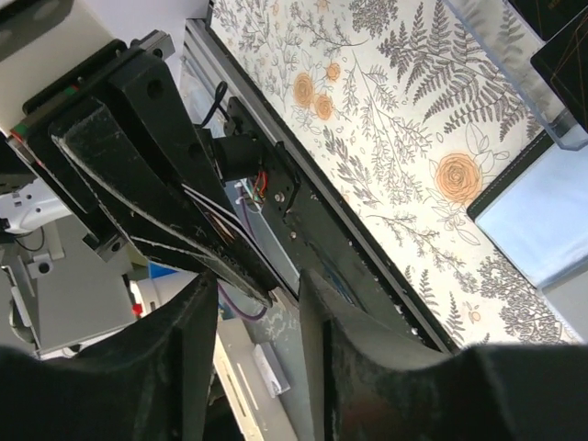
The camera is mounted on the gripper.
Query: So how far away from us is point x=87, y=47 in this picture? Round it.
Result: roughly 0.15 m
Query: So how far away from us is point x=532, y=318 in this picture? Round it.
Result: roughly 0.30 m
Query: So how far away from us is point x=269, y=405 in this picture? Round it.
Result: roughly 0.69 m
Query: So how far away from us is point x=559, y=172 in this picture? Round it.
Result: roughly 0.26 m
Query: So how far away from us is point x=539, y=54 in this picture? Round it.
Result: roughly 0.23 m
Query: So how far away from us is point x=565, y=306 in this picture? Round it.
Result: roughly 0.27 m
